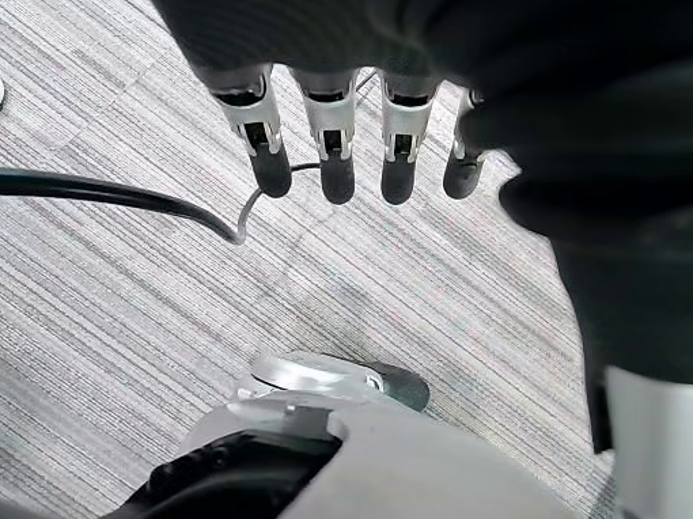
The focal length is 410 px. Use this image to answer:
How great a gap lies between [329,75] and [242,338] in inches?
20.51

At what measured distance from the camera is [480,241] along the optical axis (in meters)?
0.652

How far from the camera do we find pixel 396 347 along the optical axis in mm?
599

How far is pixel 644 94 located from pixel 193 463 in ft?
0.444

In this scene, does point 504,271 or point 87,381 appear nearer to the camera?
point 87,381

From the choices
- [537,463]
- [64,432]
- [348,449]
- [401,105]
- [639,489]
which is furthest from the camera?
[537,463]

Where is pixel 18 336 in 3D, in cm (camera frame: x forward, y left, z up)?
(53.5, 40.2, -9.5)

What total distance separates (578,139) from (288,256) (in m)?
0.569

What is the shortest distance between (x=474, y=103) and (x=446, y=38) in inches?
0.51

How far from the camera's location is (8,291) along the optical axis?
0.543 meters

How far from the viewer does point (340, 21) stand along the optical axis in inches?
2.63

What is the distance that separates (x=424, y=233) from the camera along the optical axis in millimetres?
641

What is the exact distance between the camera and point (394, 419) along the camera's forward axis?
0.554 ft

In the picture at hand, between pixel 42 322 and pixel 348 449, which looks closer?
pixel 348 449

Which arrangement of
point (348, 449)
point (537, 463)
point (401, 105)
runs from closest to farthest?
point (348, 449)
point (401, 105)
point (537, 463)

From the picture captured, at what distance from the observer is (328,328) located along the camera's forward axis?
0.592m

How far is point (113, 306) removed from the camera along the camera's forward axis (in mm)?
557

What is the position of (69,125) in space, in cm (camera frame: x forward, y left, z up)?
(59.3, 37.6, 18.3)

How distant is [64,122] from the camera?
0.593 meters

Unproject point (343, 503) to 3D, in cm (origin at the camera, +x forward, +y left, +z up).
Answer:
(7.6, 0.1, -4.5)

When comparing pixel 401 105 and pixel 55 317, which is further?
pixel 55 317

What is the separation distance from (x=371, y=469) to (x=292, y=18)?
3.55 inches

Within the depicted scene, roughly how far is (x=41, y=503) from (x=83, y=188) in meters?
0.518
